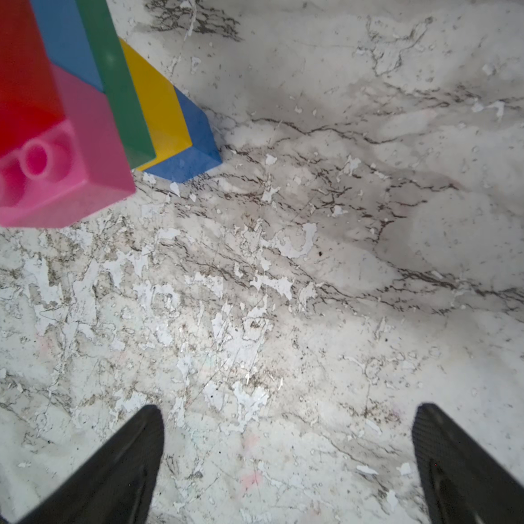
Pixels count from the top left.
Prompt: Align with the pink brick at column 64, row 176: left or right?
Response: The answer is left.

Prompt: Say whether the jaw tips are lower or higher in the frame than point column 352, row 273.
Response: In the frame, the jaw tips appear lower than point column 352, row 273.

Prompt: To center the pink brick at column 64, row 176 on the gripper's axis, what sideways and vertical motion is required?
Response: Shift 5.2 cm to the left and 7.1 cm up.

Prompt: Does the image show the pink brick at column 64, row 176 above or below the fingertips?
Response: In the image, the pink brick at column 64, row 176 is above the fingertips.

